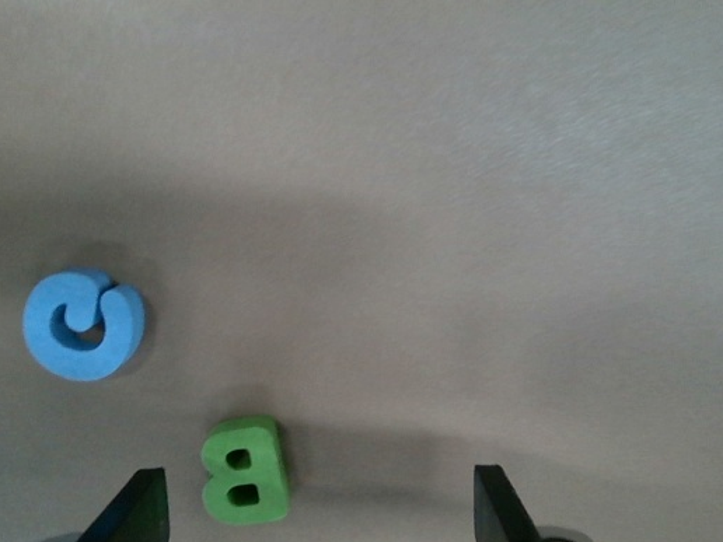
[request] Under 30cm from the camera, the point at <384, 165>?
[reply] yes
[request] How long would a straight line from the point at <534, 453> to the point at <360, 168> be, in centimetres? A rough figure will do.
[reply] 10cm
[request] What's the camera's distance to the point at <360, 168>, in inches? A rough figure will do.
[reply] 6in
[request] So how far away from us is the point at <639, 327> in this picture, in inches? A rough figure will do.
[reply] 6in
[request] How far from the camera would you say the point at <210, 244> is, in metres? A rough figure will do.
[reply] 0.16m
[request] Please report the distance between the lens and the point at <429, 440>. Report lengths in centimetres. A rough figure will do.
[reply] 17cm
